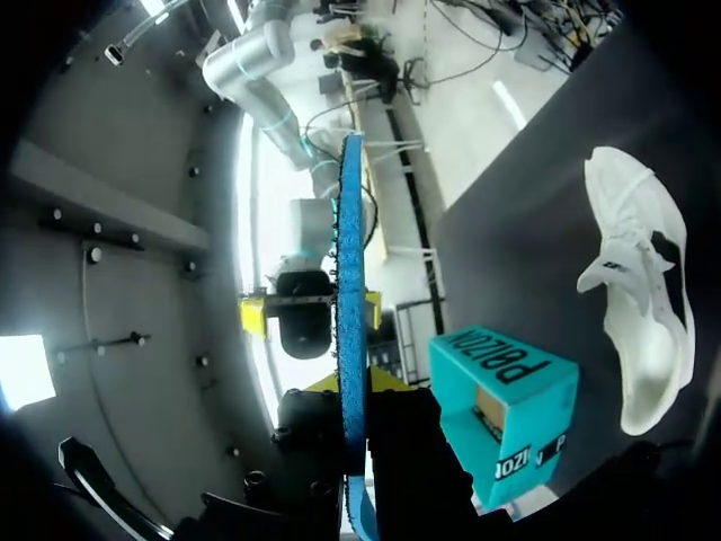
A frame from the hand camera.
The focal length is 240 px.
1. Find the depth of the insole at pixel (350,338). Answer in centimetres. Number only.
7.0
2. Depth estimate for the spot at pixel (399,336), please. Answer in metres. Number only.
2.625
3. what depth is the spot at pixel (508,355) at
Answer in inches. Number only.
14.6
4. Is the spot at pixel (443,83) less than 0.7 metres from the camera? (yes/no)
No
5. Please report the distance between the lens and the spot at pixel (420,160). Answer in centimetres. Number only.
282.9
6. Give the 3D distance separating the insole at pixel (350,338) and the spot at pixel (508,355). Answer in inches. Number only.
17.1
